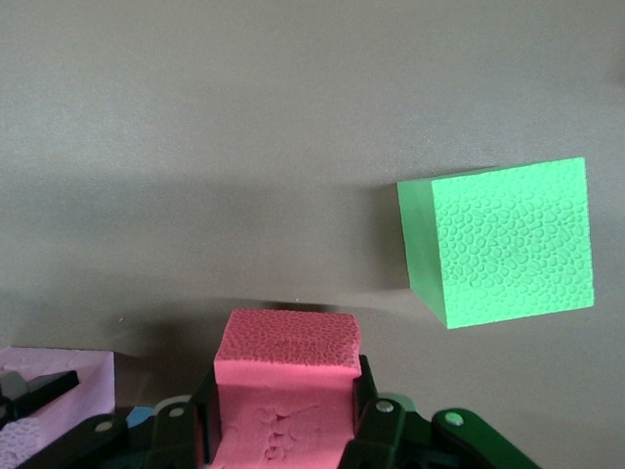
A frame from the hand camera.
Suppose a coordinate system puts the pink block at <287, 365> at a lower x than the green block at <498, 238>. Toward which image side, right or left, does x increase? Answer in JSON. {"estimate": "right"}
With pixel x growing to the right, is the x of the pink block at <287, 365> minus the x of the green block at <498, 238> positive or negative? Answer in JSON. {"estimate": "negative"}
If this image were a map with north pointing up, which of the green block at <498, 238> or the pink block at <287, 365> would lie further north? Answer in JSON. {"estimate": "the green block"}
